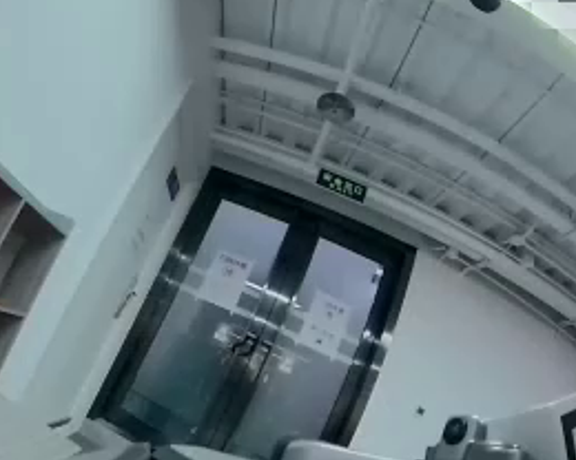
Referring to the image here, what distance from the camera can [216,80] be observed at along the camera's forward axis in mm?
2188

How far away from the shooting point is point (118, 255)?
1.670m

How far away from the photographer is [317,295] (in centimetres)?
278.4

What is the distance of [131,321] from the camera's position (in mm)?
2236

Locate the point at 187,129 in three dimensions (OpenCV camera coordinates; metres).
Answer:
(-0.587, -0.643, 2.024)

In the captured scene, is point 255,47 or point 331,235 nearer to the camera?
point 255,47

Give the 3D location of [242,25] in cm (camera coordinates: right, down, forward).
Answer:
(-18.7, -121.5, 191.2)

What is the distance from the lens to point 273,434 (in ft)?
7.543

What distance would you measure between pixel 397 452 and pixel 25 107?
3.088 m

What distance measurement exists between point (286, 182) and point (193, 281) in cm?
115.7

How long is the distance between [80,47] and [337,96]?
127.3 cm

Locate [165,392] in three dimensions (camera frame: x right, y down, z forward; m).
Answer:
(-0.861, 1.235, 2.213)

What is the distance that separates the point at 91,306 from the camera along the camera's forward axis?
1.517 m

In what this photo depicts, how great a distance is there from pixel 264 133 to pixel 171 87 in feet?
4.070

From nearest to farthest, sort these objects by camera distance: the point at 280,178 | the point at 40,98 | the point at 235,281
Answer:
the point at 40,98 → the point at 235,281 → the point at 280,178

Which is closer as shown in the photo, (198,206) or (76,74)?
(76,74)

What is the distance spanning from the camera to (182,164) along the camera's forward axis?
2190 millimetres

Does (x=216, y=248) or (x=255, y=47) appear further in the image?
(x=216, y=248)

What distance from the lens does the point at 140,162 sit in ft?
4.715

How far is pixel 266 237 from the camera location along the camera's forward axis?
9.413 feet

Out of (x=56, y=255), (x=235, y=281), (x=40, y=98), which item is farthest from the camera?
(x=235, y=281)

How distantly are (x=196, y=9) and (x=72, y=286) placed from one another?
144.6cm

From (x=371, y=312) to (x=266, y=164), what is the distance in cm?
144.7
